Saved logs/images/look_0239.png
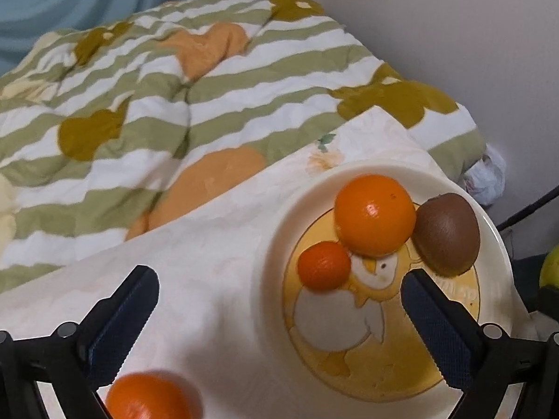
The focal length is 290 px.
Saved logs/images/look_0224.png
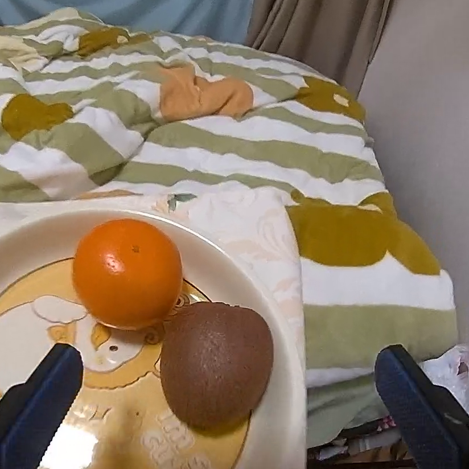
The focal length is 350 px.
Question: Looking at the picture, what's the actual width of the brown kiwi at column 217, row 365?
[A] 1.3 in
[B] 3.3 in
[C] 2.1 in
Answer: C

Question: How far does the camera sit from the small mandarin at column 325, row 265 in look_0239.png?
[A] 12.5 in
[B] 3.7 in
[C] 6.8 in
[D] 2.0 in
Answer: C

